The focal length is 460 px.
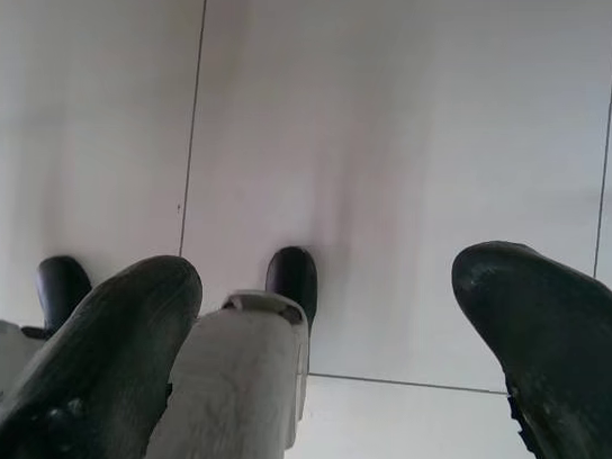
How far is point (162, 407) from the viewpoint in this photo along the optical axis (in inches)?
3.26

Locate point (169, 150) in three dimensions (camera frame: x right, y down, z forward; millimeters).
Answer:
(-198, -114, 652)

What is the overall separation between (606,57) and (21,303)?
90.9 cm

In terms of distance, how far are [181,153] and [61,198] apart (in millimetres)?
186

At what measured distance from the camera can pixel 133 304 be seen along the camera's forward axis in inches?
2.93

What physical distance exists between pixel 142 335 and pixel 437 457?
0.681 m

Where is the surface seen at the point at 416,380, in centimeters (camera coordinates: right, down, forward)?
(15.4, 21.1, 65.1)

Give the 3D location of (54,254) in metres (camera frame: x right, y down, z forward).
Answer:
(-0.367, 0.037, 0.656)

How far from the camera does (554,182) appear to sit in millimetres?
649

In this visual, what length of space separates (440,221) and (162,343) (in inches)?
23.67

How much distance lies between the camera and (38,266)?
2.132 feet

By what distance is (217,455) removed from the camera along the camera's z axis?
12.4 centimetres

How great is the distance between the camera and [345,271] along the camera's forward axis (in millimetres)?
646

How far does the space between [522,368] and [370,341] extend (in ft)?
1.930

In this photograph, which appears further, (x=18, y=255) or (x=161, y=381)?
(x=18, y=255)

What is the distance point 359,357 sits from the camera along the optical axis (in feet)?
2.143

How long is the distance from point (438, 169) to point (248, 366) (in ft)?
1.762

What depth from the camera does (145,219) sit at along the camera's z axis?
0.647 metres

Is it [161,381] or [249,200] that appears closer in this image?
[161,381]

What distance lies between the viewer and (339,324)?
2.140 feet

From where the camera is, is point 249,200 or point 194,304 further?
point 249,200
